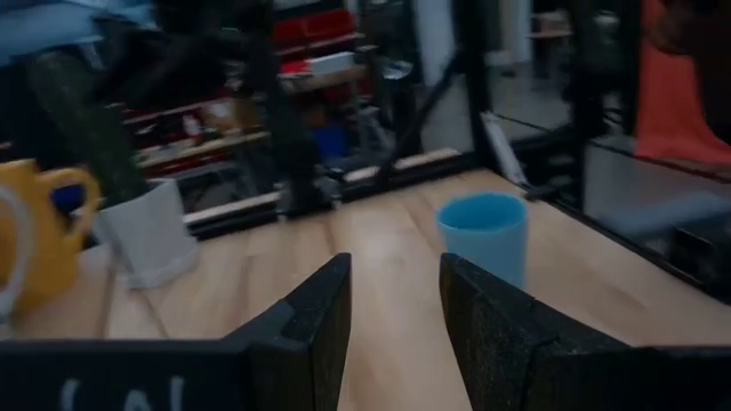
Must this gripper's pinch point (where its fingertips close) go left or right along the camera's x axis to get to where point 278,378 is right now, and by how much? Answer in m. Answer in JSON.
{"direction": "left", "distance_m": 0.021}

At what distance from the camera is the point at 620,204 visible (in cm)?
223.6

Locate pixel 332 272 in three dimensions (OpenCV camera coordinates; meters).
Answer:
(-0.009, 0.016, 0.091)

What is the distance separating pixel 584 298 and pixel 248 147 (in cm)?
291.6

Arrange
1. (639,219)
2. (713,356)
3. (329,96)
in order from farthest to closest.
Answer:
(329,96), (639,219), (713,356)

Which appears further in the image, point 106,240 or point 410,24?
point 410,24

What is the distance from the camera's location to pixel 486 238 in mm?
334

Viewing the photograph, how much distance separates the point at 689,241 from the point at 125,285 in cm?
73.2

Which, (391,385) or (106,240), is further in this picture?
(106,240)

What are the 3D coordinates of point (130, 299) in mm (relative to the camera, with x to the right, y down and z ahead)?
(-362, 138, 559)

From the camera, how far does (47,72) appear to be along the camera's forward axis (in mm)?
497

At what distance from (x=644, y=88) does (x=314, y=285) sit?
11.091 ft

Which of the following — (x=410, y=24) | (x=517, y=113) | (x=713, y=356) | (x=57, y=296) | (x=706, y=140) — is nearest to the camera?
(x=713, y=356)

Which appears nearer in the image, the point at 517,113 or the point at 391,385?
the point at 391,385

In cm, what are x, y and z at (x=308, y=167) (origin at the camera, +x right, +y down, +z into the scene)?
(-11.2, -7.9, 70.2)

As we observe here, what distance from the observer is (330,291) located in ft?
0.258

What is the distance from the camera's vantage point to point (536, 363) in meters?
0.058

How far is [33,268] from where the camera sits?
261 mm

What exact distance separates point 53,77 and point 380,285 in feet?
1.719

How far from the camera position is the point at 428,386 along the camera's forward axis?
12.24 inches

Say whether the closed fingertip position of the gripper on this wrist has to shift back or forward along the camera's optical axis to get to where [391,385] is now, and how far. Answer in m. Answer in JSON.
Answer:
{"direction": "forward", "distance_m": 0.210}

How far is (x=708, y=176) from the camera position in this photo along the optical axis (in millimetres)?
2333

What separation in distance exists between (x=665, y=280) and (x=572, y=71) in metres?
0.514

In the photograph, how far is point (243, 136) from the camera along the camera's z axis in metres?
2.796

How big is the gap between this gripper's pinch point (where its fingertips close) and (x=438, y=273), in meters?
0.361

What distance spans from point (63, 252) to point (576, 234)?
20.99 inches

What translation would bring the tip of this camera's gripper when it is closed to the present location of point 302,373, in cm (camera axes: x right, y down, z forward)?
(-2.0, 0.5, -5.6)
